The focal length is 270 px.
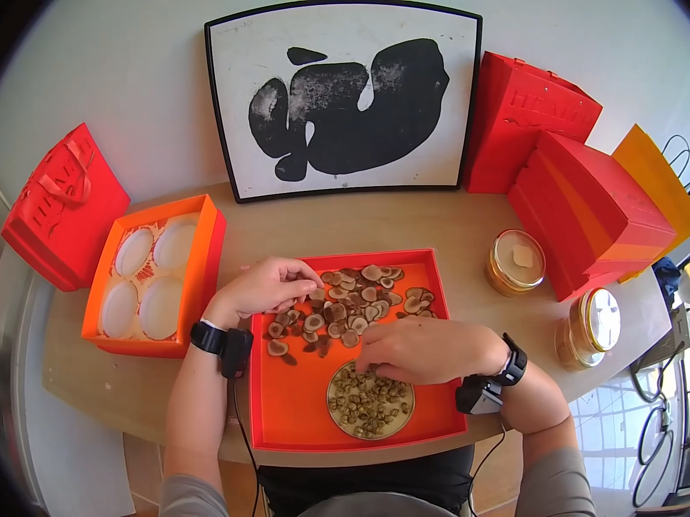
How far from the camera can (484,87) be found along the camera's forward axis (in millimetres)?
385

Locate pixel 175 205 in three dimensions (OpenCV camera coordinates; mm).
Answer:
(-357, -112, 465)

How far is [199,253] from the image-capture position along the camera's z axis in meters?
0.407

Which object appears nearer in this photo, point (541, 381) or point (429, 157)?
point (541, 381)

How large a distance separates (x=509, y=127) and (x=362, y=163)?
1.014 ft

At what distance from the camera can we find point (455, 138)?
46.6 centimetres

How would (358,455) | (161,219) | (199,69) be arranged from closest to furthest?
(358,455), (199,69), (161,219)

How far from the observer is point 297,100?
1.332 ft

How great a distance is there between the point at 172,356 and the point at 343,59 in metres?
0.541

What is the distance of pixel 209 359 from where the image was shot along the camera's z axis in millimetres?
305

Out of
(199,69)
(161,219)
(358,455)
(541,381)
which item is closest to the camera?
(541,381)

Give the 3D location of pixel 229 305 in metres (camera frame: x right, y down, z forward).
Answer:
(-0.153, 0.062, 0.325)

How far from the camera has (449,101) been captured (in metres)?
0.413

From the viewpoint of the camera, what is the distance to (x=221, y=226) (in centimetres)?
50.9

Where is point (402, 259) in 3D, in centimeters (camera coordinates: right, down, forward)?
(9.9, 0.2, 44.8)

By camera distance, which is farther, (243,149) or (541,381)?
(243,149)

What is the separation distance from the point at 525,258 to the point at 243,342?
1.537ft

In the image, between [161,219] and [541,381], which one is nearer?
[541,381]

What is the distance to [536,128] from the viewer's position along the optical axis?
0.397 metres

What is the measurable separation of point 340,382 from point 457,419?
0.192 metres

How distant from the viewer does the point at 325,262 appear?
17.72 inches

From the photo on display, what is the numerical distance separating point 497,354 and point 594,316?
0.895 feet

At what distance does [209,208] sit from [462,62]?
546 mm
